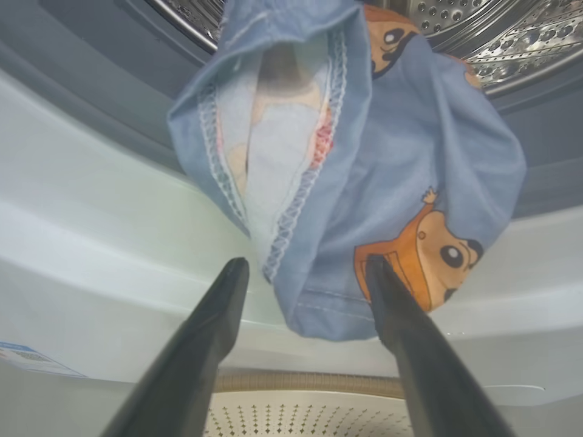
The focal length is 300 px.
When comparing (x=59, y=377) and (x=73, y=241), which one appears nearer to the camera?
(x=73, y=241)

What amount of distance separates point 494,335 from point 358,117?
0.144 metres

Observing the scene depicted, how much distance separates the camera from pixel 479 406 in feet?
0.175

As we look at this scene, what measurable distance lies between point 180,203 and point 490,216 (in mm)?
115

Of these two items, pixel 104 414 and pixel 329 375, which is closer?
pixel 329 375

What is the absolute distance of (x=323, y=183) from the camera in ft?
0.288

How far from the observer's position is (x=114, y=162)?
0.113 metres

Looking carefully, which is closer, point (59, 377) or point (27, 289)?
point (27, 289)

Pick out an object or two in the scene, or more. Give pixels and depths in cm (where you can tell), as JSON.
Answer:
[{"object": "steel drum", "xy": [534, 36]}, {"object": "blue label", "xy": [18, 354], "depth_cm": 26.3}]

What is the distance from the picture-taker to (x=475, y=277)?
141 mm

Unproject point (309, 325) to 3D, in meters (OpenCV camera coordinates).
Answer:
(0.006, 0.034, 0.096)

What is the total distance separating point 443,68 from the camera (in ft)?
0.313

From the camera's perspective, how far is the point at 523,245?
4.76 inches

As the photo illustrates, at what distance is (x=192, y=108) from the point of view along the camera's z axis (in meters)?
0.092

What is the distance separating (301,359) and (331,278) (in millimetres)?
142

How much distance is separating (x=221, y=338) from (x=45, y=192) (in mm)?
102

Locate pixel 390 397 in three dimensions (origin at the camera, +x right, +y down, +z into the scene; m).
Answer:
(0.076, 0.139, 0.228)

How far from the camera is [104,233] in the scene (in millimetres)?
142
